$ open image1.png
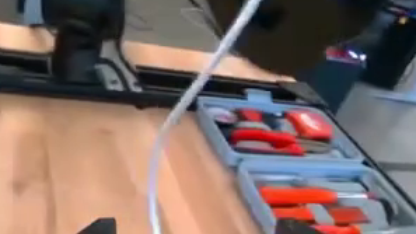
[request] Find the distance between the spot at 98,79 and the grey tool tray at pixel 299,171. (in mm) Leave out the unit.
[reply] 263
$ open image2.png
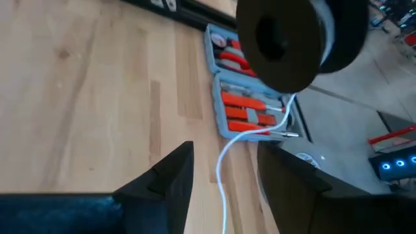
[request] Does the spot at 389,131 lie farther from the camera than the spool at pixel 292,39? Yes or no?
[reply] Yes
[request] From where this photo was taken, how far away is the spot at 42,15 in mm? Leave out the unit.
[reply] 287
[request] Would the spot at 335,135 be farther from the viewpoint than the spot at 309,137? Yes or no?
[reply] Yes
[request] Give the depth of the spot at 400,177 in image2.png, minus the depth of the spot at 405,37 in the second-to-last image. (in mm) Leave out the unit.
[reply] -1175
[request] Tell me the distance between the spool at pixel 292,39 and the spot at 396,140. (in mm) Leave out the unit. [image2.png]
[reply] 3127
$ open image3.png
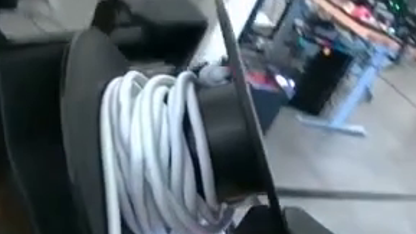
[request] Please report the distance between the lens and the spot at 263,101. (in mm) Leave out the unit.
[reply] 2327
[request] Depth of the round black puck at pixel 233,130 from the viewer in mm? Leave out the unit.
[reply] 113
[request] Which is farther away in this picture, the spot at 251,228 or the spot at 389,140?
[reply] spot at 389,140
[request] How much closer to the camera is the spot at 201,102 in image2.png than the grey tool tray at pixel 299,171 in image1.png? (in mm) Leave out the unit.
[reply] 174
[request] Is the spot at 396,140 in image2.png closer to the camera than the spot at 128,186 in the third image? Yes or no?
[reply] No
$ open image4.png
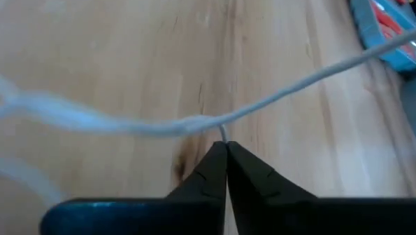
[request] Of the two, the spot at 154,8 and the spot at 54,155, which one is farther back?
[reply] spot at 154,8
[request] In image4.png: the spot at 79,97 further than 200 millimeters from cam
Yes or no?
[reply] No
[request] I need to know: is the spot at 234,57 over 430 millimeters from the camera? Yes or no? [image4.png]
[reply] No
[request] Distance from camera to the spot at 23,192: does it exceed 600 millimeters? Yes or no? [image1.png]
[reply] No
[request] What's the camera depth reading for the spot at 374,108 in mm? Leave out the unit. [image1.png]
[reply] 2978
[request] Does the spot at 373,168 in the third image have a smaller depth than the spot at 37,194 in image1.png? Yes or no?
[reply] No
